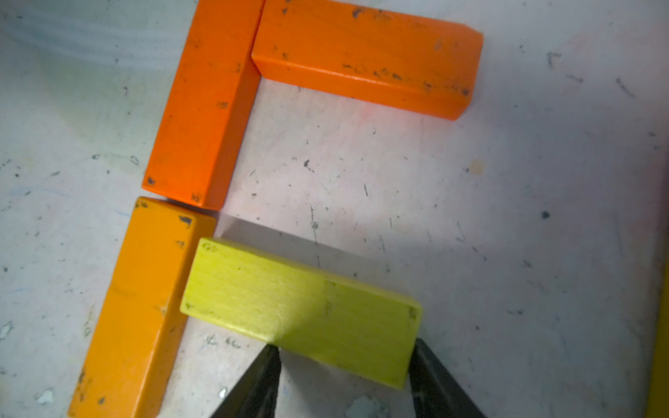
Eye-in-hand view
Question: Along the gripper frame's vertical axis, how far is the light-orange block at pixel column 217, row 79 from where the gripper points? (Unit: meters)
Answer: It's 0.092 meters up in the gripper's frame.

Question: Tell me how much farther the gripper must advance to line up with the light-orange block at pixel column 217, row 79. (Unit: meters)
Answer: That'd be 0.048 meters.

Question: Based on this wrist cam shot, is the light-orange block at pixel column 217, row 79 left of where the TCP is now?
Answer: Yes

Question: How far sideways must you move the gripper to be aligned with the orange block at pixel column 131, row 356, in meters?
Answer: Something like 0.083 meters left.

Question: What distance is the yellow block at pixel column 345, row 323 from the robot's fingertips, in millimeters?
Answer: About 17 millimeters straight-line.

